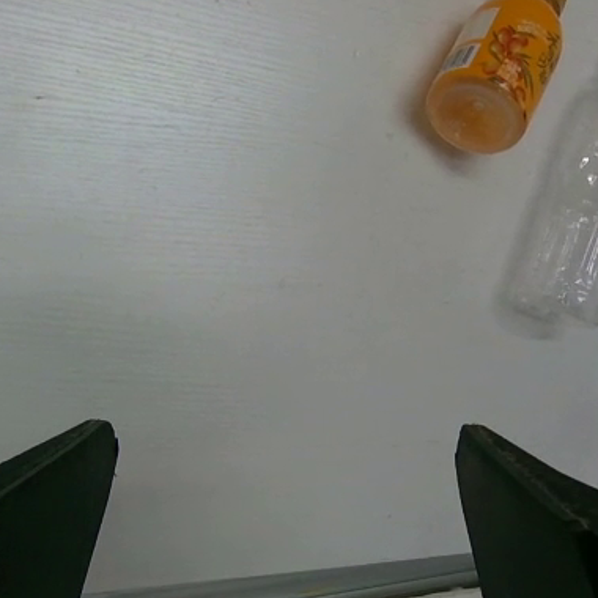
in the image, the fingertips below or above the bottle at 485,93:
below
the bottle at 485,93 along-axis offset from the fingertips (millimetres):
264
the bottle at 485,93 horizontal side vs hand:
right
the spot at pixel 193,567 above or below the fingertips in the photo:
below
